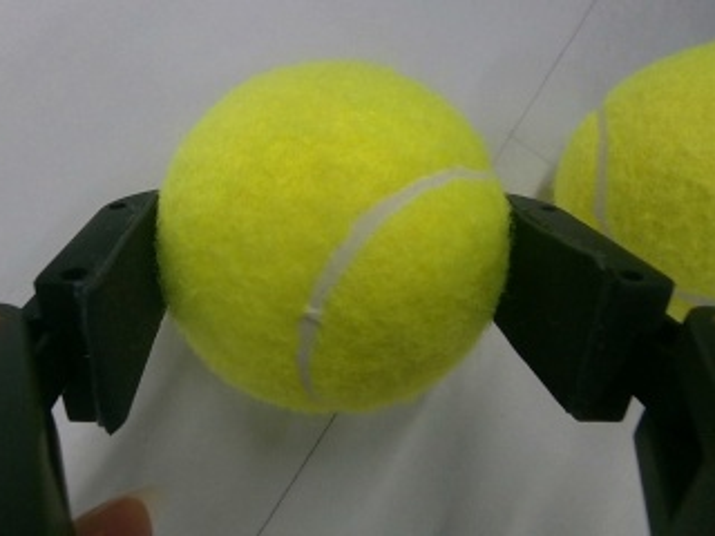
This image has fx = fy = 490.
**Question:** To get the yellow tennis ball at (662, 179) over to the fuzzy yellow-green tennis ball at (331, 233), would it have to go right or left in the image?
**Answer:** left

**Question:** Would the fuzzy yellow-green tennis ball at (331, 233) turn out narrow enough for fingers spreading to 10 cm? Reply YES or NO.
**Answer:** YES

